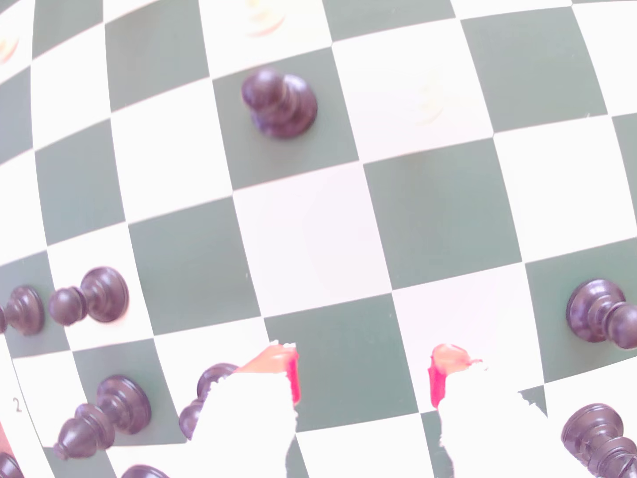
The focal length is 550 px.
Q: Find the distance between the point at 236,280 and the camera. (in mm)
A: 155
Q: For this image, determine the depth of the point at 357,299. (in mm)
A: 150
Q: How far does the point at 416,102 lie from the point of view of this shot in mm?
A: 145
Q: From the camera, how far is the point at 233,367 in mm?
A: 155
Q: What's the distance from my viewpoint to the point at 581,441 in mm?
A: 134
